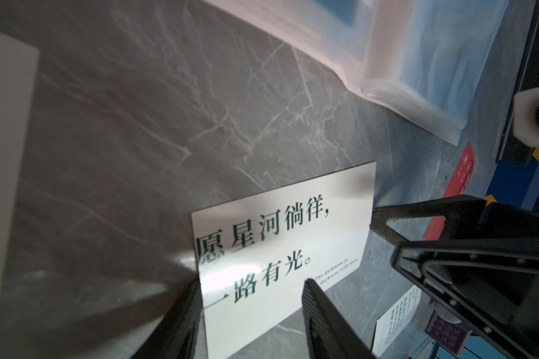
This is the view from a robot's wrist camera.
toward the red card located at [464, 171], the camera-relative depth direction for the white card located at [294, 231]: farther
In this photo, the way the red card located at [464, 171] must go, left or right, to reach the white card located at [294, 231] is left.
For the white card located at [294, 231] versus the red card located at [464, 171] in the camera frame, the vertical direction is down.
